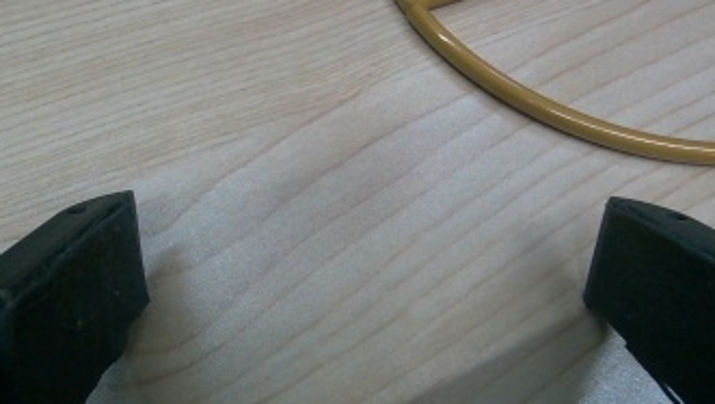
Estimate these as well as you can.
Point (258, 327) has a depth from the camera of 90 millimetres.
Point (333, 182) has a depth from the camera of 105 millimetres.
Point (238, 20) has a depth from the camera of 123 millimetres.
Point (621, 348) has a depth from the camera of 95 millimetres.
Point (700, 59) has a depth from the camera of 129 millimetres.
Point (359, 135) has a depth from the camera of 111 millimetres.
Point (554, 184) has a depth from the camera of 109 millimetres.
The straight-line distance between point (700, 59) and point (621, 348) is 84 millimetres.
